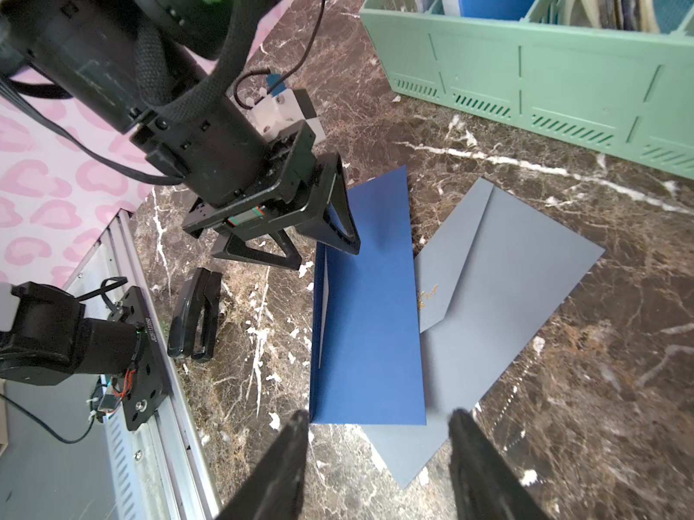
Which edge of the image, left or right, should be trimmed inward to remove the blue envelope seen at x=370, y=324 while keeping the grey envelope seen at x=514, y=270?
left
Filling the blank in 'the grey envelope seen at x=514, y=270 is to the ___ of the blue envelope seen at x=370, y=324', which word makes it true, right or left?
right
